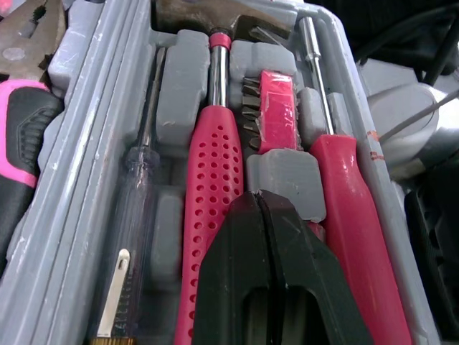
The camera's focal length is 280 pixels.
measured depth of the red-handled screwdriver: 10.9 cm
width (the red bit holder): 1.6 cm
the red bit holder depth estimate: 12.7 cm
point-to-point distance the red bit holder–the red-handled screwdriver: 5.6 cm
